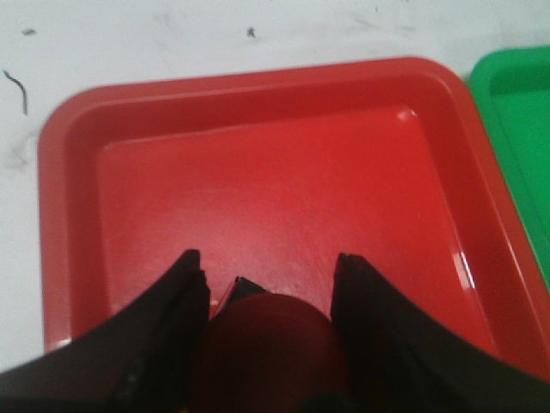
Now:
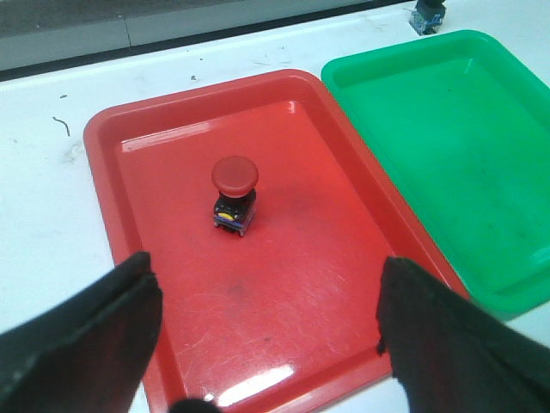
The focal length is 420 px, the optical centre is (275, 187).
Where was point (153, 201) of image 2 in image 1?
[143, 276]
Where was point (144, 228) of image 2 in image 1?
hidden
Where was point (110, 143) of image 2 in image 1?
[85, 150]
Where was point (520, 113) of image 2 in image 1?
out of view
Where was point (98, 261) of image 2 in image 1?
hidden
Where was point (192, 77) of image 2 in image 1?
[250, 32]
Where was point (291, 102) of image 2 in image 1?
[404, 111]
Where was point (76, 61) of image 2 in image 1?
out of view
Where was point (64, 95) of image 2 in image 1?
[31, 31]
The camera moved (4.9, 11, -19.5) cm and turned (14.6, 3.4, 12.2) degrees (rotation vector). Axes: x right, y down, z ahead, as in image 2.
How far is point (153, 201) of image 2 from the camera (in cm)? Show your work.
Match in image 1: (143, 276)
Lens distortion: small
Without the rotation = (143, 276) rotated by (-14.6, -3.4, -12.2) degrees = (137, 433)
Parallax in y = 433 − 201 = 232 px
Pixels from centre = 433 − 187 = 246 px
Depth = (focal length × move down − pixels from centre × move ahead) ÷ parallax = (420 × 11 − 246 × (-19.5)) ÷ 232 = (4620 − (-4797)) ÷ 232 = 9417 ÷ 232 = 40.6 cm
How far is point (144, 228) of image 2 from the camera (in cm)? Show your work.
Match in image 1: hidden, so can't triangulate
Depth by eye ≈ 39.0 cm
